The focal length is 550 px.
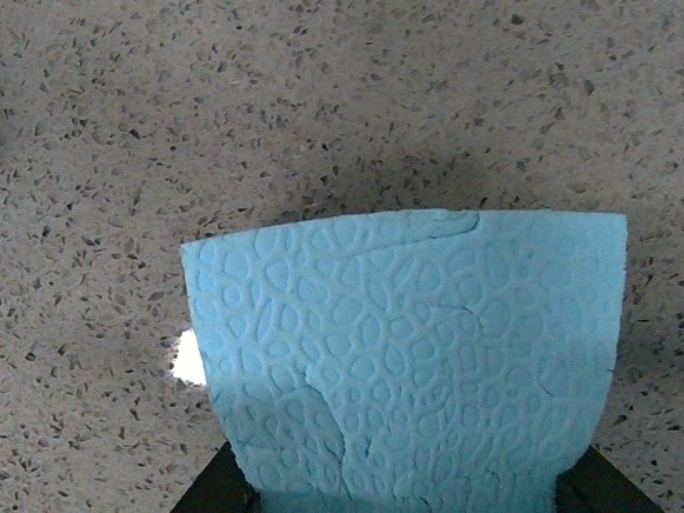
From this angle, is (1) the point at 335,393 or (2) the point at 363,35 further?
(2) the point at 363,35

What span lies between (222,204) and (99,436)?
0.068 metres

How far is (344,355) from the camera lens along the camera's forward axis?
0.233ft

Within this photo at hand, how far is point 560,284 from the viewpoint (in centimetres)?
7.0

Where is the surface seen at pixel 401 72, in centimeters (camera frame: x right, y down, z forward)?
(1.4, -4.4, 13.3)

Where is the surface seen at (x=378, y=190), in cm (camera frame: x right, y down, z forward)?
(0.9, -1.6, 13.4)

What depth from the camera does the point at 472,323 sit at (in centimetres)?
7.0

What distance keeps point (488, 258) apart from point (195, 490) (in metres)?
0.048

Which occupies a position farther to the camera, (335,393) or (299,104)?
(299,104)

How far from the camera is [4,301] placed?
0.139 m

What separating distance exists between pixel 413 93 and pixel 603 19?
4.7 centimetres

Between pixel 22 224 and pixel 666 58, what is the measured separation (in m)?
0.162

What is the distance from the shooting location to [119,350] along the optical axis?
13.8 centimetres

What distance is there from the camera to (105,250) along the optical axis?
0.138m

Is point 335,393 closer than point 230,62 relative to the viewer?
Yes

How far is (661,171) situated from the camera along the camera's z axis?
13.2 cm

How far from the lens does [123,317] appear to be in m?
0.138

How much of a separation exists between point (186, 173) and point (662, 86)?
11.6cm

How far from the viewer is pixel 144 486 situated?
14.0 cm

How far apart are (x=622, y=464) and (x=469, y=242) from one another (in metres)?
0.101

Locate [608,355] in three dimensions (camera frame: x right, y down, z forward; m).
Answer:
(0.036, 0.013, 0.073)
